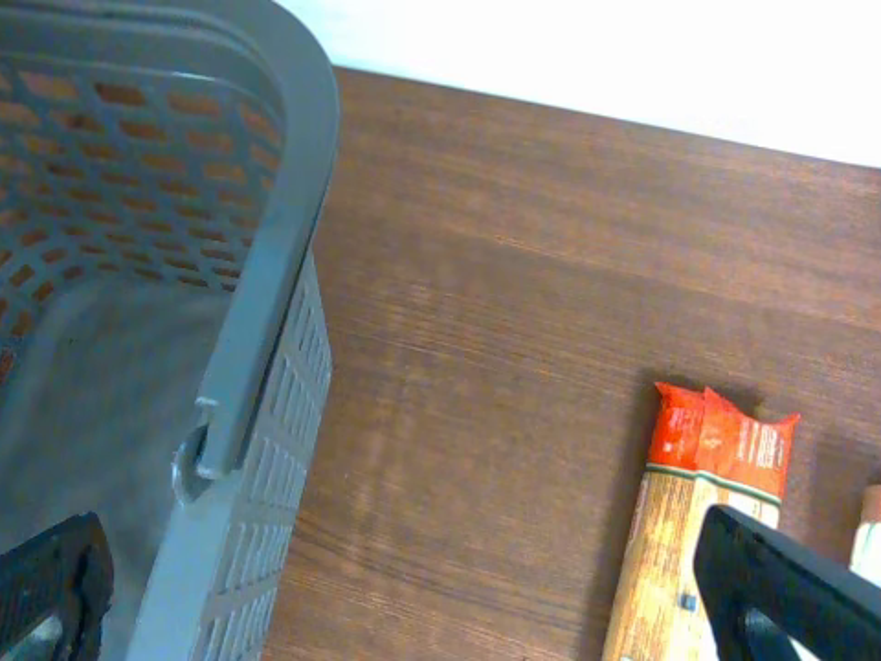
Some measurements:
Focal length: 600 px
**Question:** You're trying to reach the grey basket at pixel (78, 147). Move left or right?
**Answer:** left

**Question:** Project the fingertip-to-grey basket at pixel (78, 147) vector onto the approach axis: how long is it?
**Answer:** approximately 25.2 centimeters

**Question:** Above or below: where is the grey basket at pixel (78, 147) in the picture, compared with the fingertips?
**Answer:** above

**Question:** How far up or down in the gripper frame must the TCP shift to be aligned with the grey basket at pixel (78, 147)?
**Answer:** 2.2 centimeters up

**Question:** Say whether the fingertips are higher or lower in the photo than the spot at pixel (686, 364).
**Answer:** lower

